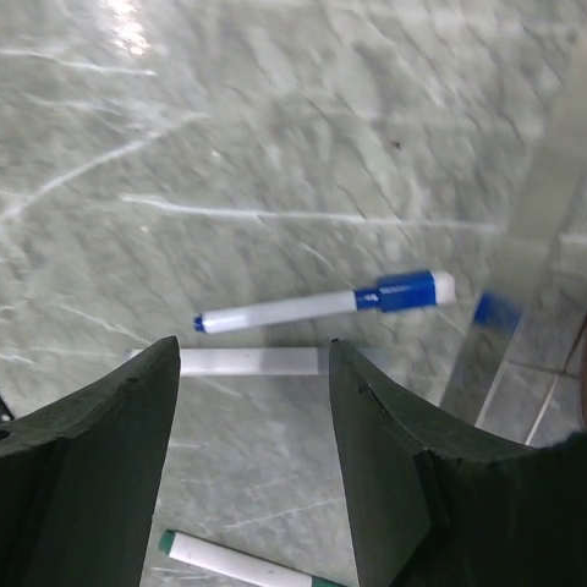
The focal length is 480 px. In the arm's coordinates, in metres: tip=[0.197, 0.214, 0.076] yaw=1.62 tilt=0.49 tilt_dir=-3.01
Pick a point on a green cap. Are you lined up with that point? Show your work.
Green cap: at (165, 543)
Going straight down, the gripper lands at: (264, 275)
Gap right in the picture ≈ -0.058 m
Gap up in the picture ≈ -0.163 m
Picture right, in the arm's axes = (cos(yaw), sin(yaw)) = (cos(1.62), sin(1.62)) = (-0.049, 0.999)
Picture up, in the arm's axes = (-sin(yaw), cos(yaw)) = (-0.999, -0.049)
Move = gap right * picture right + gap up * picture up = -0.058 * (-0.049, 0.999) + (-0.163) * (-0.999, -0.049) = (0.166, -0.050) m
New position = tip + move = (0.197, 0.214) + (0.166, -0.050) = (0.363, 0.164) m
Distance to move = sqrt(0.166^2 + (-0.050)^2) = 0.173 m
Lined up (within 0.02 m)? 0.173 >= 0.02, so no
